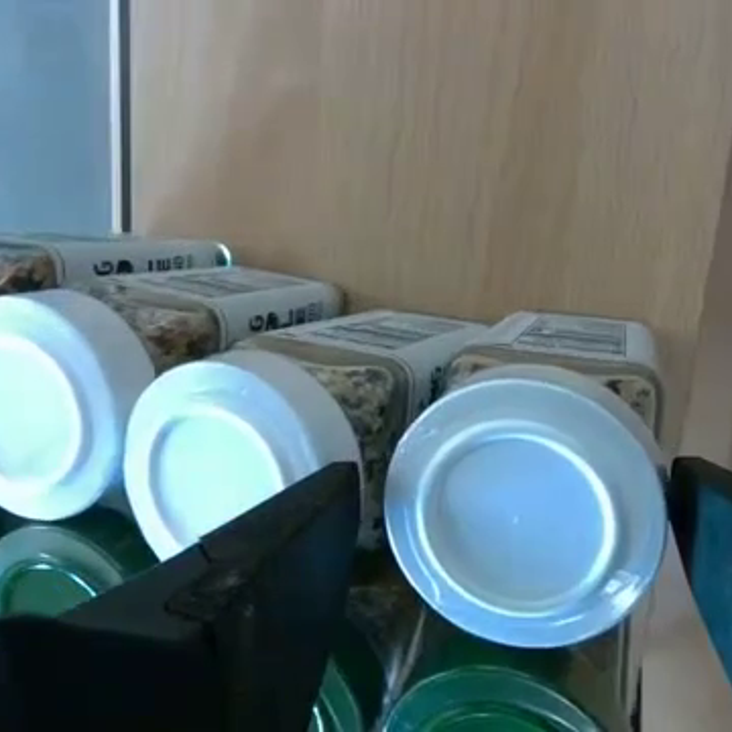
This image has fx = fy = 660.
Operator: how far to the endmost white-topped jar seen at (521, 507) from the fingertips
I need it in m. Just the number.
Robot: 0.012
